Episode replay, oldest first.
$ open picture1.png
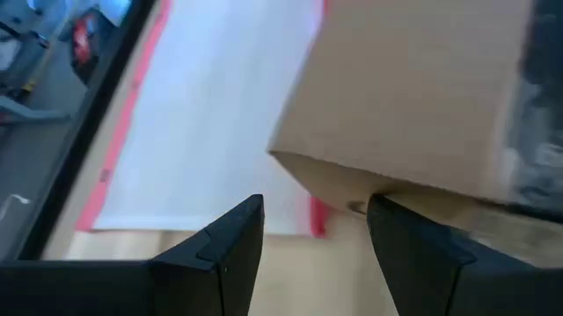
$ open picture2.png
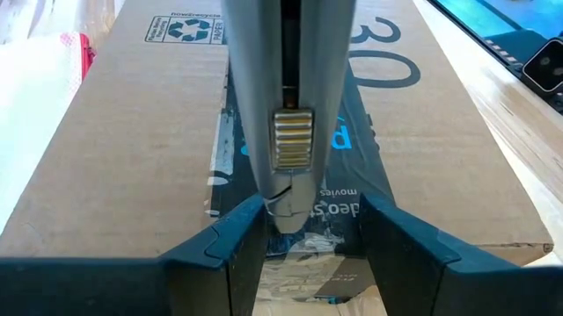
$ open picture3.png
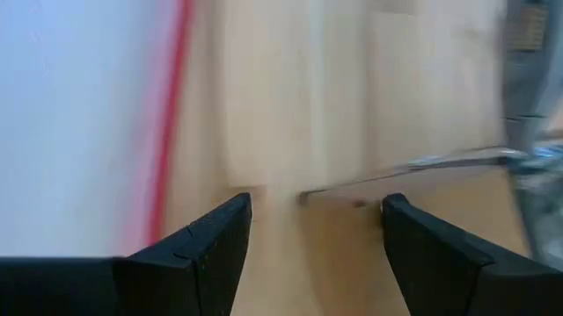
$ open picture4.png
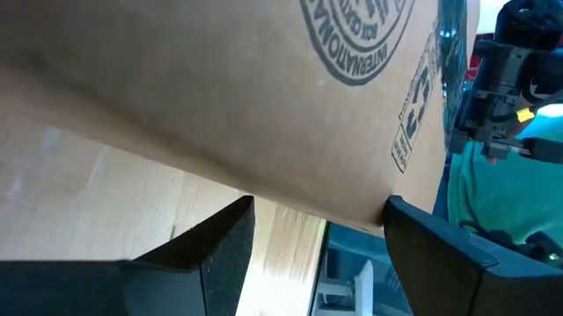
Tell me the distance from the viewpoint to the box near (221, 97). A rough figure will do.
0.05 metres
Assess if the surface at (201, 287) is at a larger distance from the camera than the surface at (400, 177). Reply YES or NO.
NO
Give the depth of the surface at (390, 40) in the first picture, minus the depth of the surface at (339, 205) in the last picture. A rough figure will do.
0.02 metres
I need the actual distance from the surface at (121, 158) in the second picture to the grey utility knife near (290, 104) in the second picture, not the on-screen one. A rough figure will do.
0.09 metres
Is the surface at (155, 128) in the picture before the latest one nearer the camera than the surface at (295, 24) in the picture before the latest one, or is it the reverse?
the surface at (155, 128) in the picture before the latest one
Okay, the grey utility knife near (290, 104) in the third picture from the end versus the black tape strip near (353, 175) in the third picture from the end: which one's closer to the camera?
the grey utility knife
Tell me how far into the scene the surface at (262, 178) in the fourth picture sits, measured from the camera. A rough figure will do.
0.06 metres
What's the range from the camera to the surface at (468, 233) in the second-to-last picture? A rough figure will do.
0.07 metres
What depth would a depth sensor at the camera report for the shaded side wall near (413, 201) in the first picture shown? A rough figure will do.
0.10 metres
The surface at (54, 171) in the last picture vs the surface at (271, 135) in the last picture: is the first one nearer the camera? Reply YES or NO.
NO
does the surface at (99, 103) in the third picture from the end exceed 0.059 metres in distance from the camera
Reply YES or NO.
YES
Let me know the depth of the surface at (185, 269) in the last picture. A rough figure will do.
0.06 metres
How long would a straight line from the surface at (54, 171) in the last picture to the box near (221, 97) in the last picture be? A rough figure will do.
0.07 metres
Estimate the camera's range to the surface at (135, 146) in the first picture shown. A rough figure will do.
0.29 metres
